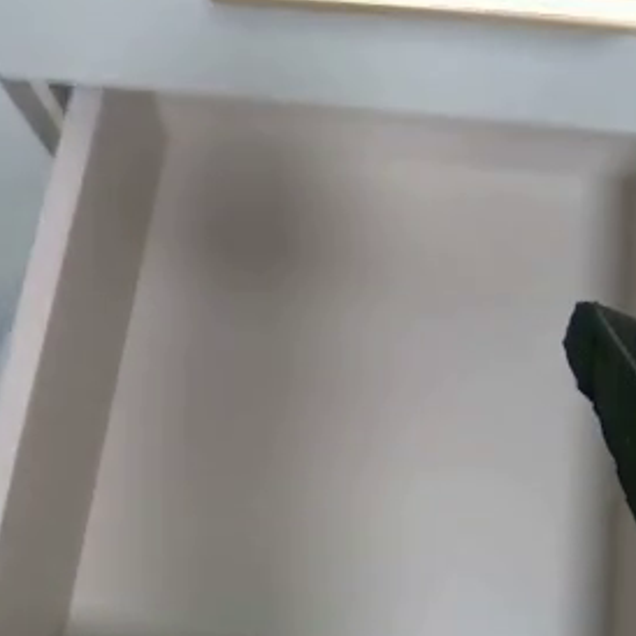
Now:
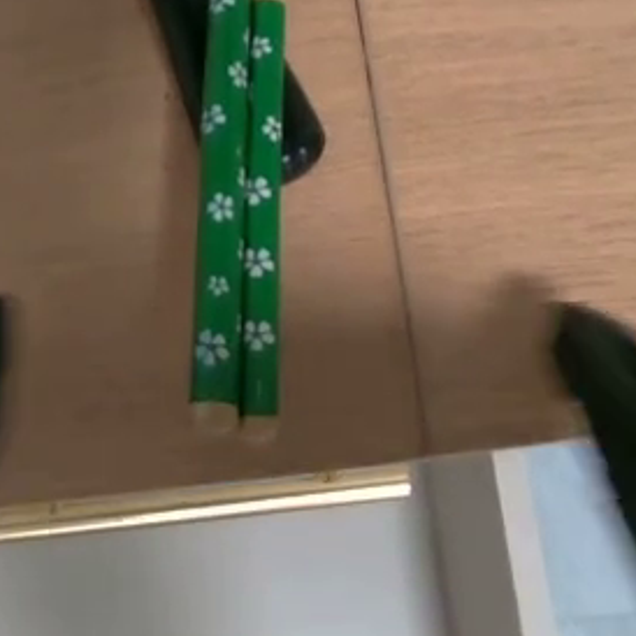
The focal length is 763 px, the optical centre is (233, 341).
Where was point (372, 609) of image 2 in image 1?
[519, 438]
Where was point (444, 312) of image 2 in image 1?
out of view
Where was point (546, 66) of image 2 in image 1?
out of view
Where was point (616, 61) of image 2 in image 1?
out of view
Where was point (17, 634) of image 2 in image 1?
[143, 355]
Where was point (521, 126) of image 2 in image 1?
out of view
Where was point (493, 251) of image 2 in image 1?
out of view
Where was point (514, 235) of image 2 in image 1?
out of view
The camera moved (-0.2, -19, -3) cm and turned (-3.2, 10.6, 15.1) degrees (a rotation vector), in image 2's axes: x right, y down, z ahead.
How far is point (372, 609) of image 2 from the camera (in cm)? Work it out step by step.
Same point in image 1: (519, 438)
Lens distortion: small
Without the rotation = (519, 438) rotated by (3.2, -10.6, -15.1) degrees = (377, 336)
Disparity in y = 336 − 609 = -273 px
Pixels from centre = 336 − 341 = -5 px
Depth = (focal length × move down − pixels from centre × move ahead) / disparity = (763 × (-19) − (-5) × (-3)) / (-273) = (-14497 − 15) / (-273) = -14512 / (-273) = 53.2 cm
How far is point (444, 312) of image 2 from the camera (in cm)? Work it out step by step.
Same point in image 1: out of view, so can't triangulate
Depth ≈ 15.0 cm
